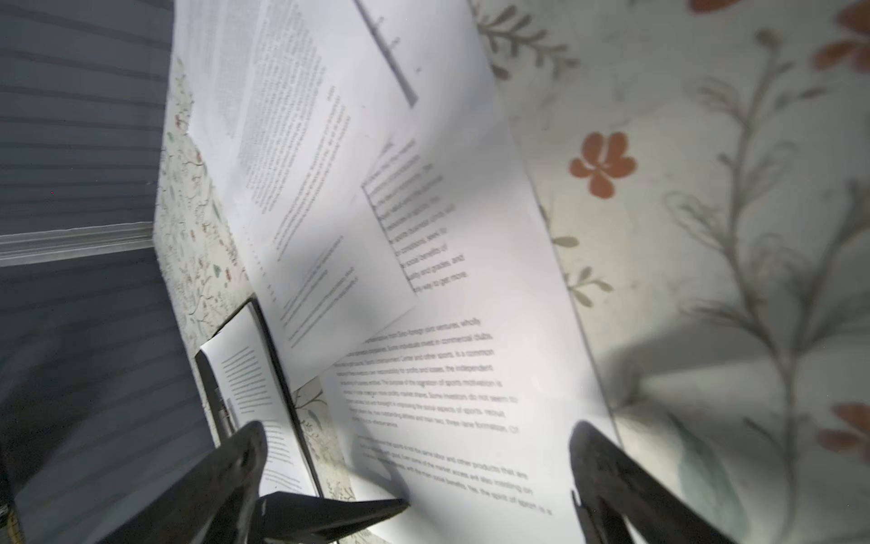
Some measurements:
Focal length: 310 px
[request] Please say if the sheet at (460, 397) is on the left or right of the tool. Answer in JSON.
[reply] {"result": "right"}
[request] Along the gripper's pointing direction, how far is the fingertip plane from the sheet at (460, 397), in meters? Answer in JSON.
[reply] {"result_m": 0.041}
